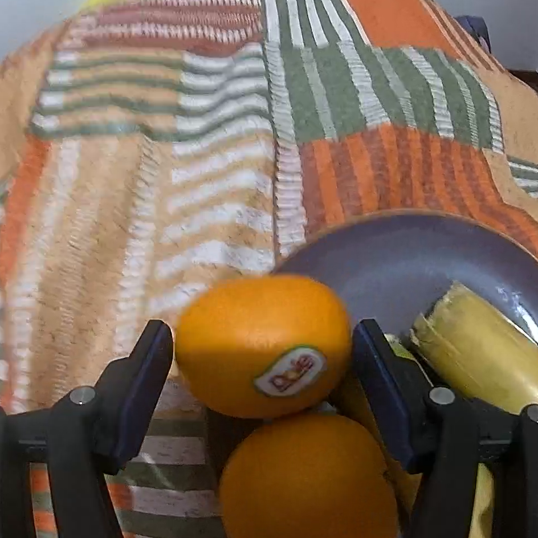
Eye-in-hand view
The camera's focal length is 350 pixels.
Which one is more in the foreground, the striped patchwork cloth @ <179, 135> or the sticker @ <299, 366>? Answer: The sticker.
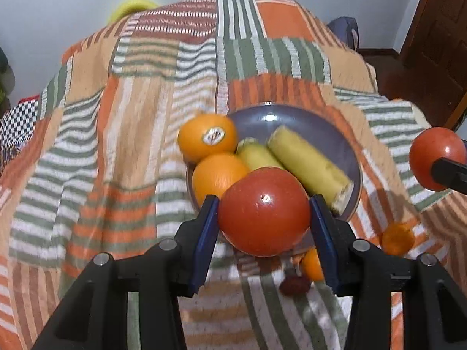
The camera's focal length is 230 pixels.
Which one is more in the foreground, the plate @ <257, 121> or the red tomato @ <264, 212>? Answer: The red tomato.
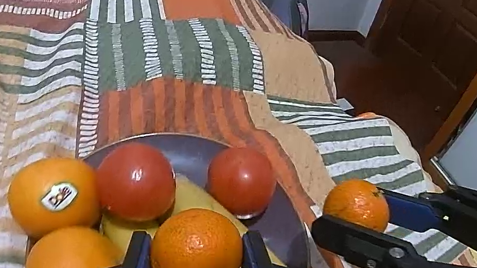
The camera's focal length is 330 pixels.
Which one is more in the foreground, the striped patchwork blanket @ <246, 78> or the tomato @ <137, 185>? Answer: The tomato.
